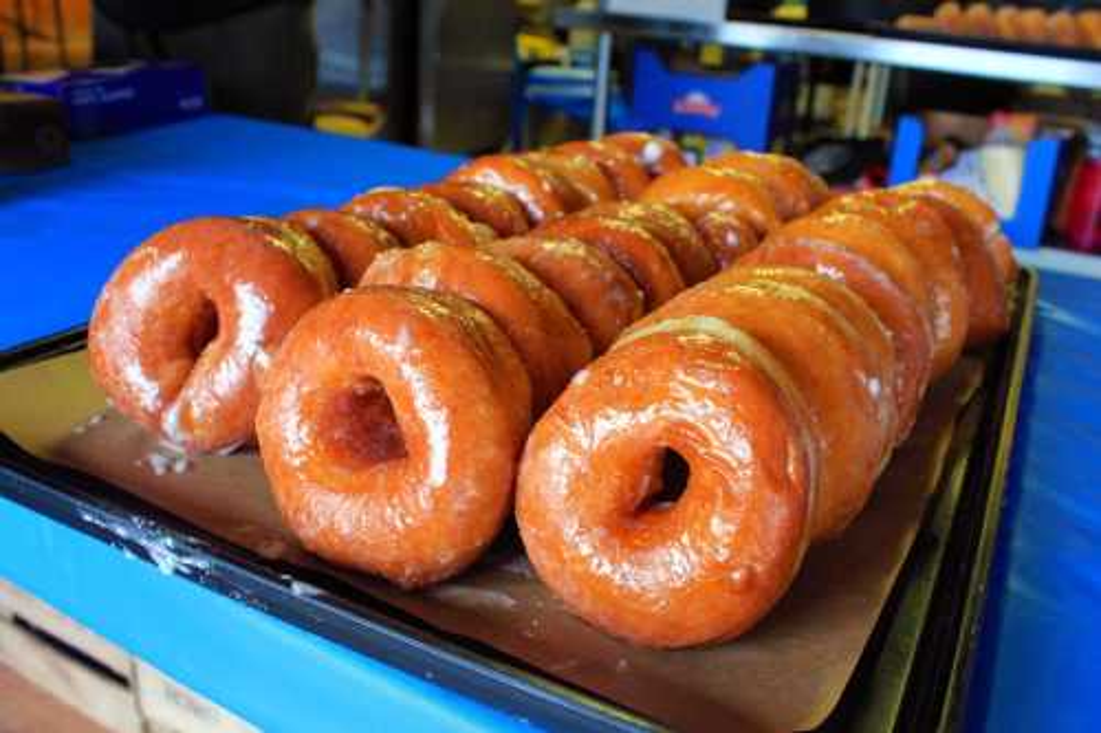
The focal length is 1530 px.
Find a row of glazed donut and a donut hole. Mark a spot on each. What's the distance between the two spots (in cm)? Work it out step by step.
Row of glazed donut: pixel (287, 267), depth ≈ 55.7 cm
Donut hole: pixel (364, 425), depth ≈ 52.0 cm
Gap across the image ≈ 6.5 cm
Depth gap = 55.7 - 52.0 = 3.7 cm
Straight-line distance = √(gap across the image² + depth gap²) = √(6.5² + 3.7²) = 7.5 cm
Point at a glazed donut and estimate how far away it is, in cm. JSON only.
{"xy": [622, 485], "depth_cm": 47.5}
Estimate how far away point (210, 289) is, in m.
0.560
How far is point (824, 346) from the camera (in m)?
0.503
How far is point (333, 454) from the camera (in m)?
0.507
